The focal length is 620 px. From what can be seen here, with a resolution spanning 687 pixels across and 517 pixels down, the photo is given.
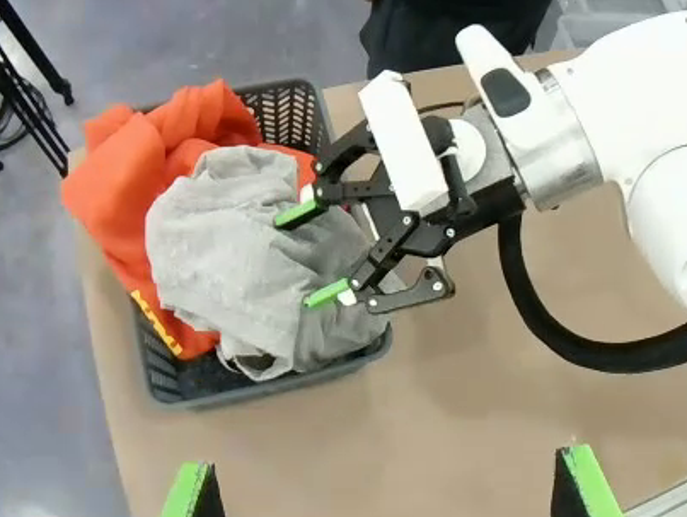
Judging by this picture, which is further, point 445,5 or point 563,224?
point 445,5

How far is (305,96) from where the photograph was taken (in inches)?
25.03

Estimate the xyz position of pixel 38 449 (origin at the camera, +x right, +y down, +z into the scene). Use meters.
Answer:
(-0.794, 0.485, 1.409)

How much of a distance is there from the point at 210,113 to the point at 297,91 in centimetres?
10.5

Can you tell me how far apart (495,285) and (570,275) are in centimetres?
9.7

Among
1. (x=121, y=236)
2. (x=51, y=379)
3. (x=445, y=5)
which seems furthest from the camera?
(x=51, y=379)

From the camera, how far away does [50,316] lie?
152.5cm

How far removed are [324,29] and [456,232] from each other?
5.377 ft

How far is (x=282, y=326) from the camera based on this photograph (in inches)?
17.19

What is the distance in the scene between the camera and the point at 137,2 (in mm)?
1889

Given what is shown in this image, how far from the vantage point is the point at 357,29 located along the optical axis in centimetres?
187.3

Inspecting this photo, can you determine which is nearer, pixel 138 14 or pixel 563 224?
pixel 563 224

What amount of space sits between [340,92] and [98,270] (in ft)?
1.21

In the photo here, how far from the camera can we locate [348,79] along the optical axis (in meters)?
1.81

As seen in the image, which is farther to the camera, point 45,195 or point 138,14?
point 138,14

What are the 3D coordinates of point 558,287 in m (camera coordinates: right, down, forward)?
(0.252, 0.034, 0.696)

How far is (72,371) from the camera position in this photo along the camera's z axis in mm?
1482

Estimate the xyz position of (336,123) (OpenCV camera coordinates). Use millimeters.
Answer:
(-9, -166, 749)

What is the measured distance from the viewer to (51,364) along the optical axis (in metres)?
1.49

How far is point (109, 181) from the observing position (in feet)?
1.67

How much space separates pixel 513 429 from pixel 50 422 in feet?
4.13

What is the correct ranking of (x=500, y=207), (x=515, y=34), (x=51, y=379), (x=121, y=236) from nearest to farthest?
(x=500, y=207), (x=121, y=236), (x=515, y=34), (x=51, y=379)

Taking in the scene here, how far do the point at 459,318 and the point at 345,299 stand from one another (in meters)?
0.28
